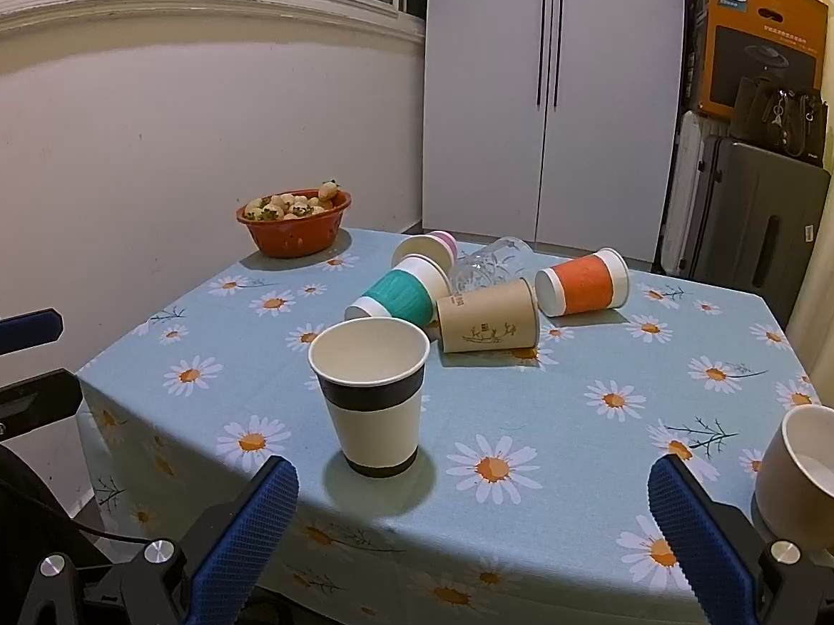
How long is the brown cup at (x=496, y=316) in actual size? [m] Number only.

0.09

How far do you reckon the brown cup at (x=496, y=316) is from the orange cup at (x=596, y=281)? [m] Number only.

0.14

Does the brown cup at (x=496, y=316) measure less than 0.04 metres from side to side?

nope

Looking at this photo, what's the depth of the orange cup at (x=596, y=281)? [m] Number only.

0.46

